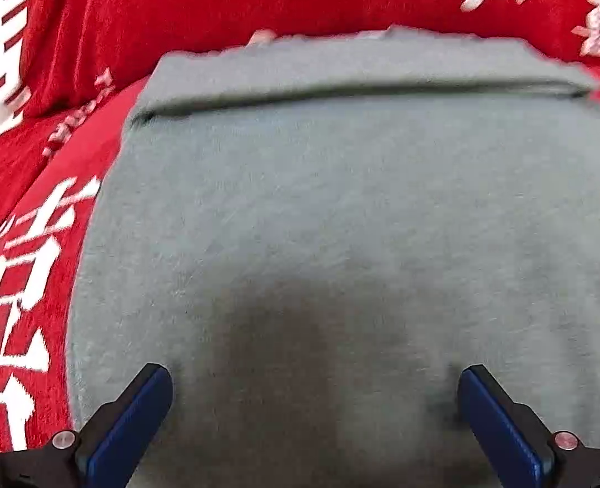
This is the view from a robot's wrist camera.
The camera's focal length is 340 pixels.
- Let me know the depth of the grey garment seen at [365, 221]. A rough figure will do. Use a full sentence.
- From the viewpoint of this photo, the grey garment seen at [365, 221] is 16 cm away.
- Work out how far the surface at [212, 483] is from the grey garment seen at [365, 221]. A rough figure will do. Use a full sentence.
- The straight-line distance between the surface at [212, 483] and the grey garment seen at [365, 221] is 13 cm.
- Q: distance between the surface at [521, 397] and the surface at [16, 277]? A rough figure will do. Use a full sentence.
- The estimated distance from the surface at [16, 277] to the surface at [521, 397] is 29 cm.
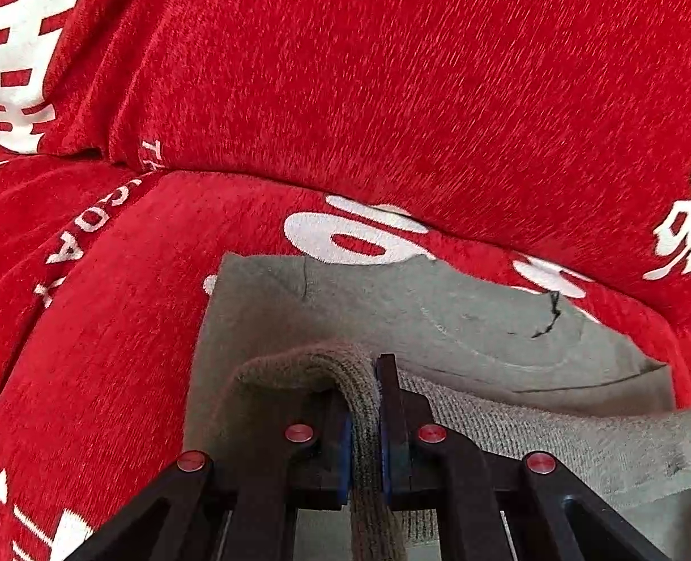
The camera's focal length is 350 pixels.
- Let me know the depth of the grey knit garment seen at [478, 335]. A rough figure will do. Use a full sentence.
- From the viewpoint of this photo, the grey knit garment seen at [478, 335] is 26 cm away.
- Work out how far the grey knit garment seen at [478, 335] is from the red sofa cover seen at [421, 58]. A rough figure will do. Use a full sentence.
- The straight-line distance between the grey knit garment seen at [478, 335] and the red sofa cover seen at [421, 58] is 21 cm.
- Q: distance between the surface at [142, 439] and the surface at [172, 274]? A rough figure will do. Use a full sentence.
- The estimated distance from the surface at [172, 274] to the surface at [142, 439] is 12 cm.
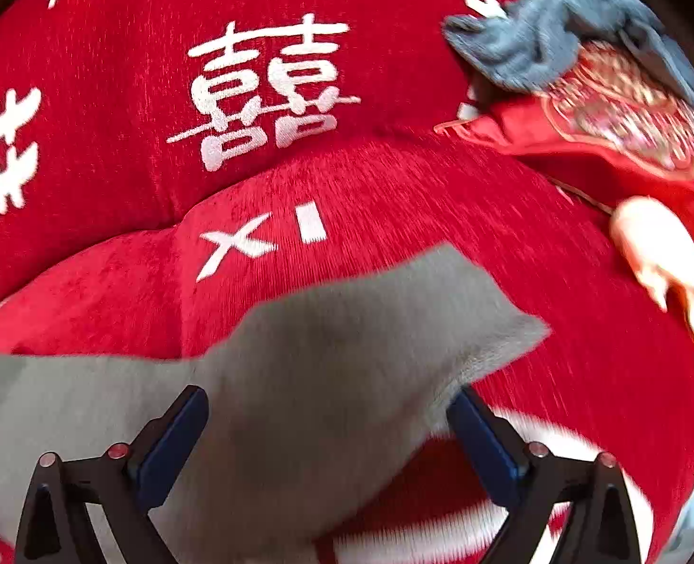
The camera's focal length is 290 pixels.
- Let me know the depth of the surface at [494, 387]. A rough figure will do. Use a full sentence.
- From the viewpoint of this photo, the surface at [494, 387] is 11 cm away.
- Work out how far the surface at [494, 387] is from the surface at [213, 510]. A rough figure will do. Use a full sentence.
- The straight-line distance between the surface at [494, 387] and the surface at [213, 510] is 13 cm.
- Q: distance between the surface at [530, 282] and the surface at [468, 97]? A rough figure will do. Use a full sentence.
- The estimated distance from the surface at [468, 97] to the surface at [530, 282] is 31 cm.
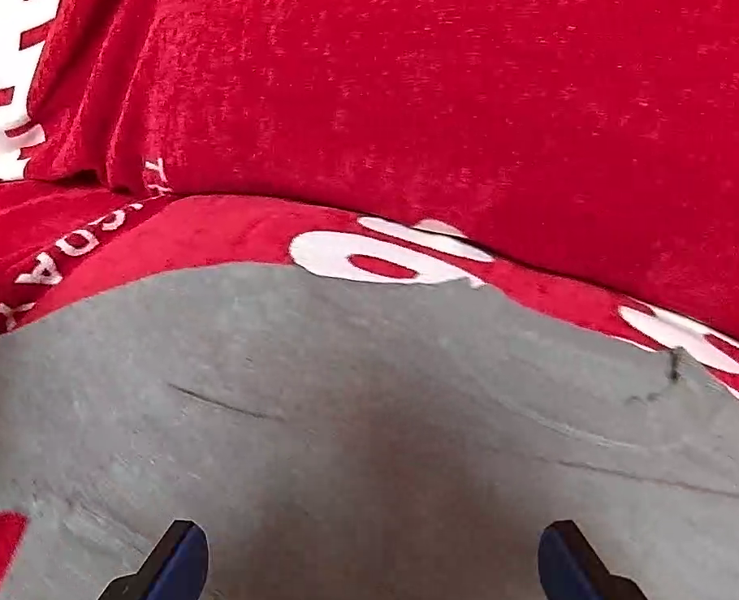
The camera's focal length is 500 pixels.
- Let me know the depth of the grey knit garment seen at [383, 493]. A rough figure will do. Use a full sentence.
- From the viewpoint of this photo, the grey knit garment seen at [383, 493] is 19 cm away.
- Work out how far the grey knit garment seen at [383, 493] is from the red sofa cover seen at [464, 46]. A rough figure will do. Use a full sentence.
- The straight-line distance between the grey knit garment seen at [383, 493] and the red sofa cover seen at [464, 46] is 23 cm.
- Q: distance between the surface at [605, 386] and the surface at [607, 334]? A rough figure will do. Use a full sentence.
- The estimated distance from the surface at [607, 334] to the surface at [605, 386] is 5 cm.
